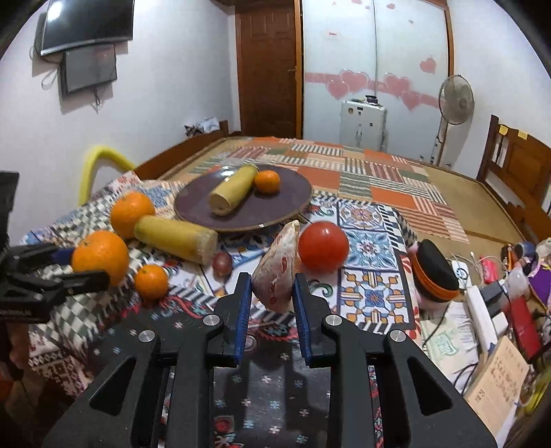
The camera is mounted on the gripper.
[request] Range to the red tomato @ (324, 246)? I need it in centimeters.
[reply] approx. 18 centimeters
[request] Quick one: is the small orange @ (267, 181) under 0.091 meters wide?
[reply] yes
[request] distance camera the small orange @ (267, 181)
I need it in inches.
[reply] approx. 12 inches
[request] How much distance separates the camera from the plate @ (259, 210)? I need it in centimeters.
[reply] approx. 28 centimeters
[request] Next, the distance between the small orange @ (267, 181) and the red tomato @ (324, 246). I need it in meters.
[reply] approx. 0.15 meters
